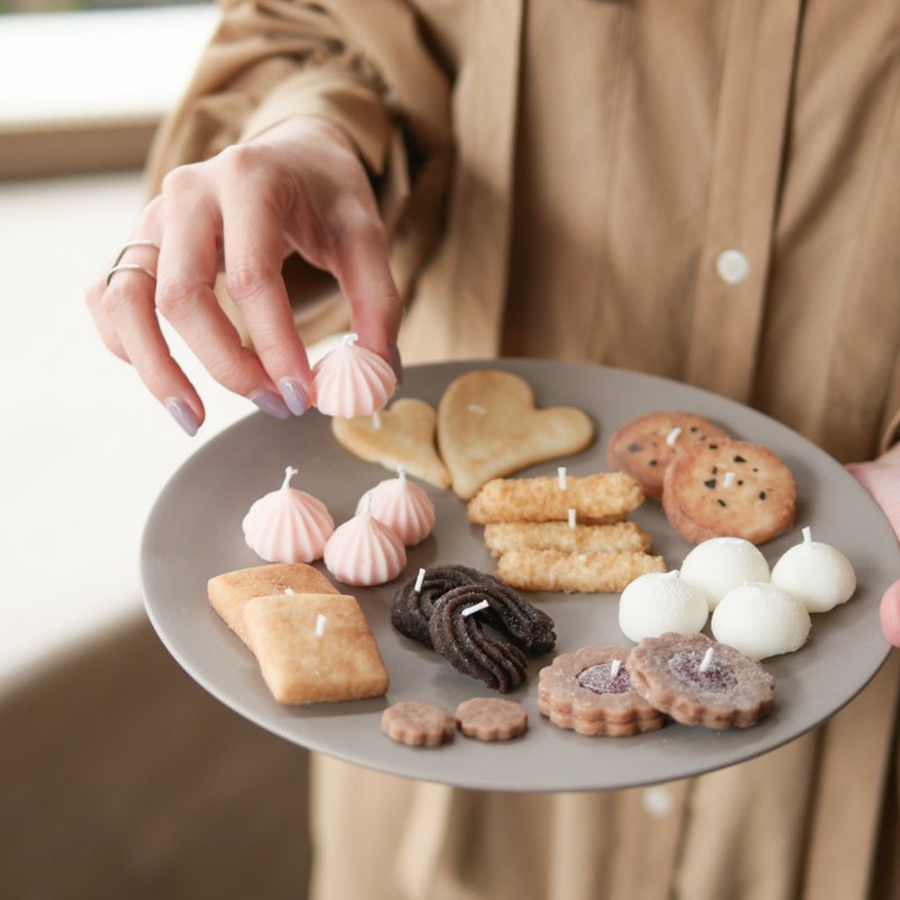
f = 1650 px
[request] Roughly how long would you say the heart-shaped cookie candle located at <502, 429> is, in centimetres? Tell me briefly.
[reply] Estimated 5.6 cm.
[request] Roughly how long would you say the cookie-shaped candle located at <701, 681> is, in centimetres? Tell me briefly.
[reply] Estimated 4.3 cm.
[request] How wide is the white round mochi candle located at <816, 574> where the fingers would close on it, in centimetres? Tell me briefly.
[reply] My estimate is 2.4 cm.
[request] Of the heart-shaped cookie candle located at <502, 429> and the cookie-shaped candle located at <701, 681>, which is a longer way from the camera? Tell me briefly.
[reply] The heart-shaped cookie candle, by depth.
